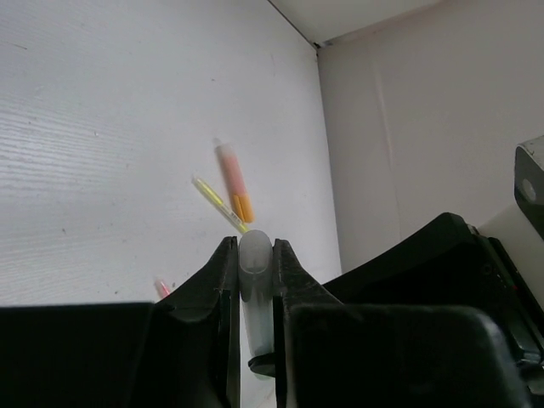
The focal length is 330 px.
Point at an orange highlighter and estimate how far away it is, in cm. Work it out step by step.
Pixel: (233, 182)
Edges: (223, 145), (246, 223)
Size in the image = sqrt((246 - 223)^2 + (223 - 145)^2) = 81 px
Real size ≈ 11.6 cm
Distance from the camera = focal length * real size / size in the image = 330 * 11.6 / 81 = 47.3 cm
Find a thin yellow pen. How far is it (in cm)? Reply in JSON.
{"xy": [213, 200], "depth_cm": 43.8}
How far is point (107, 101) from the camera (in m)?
0.317
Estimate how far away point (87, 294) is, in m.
0.281
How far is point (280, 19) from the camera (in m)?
0.694
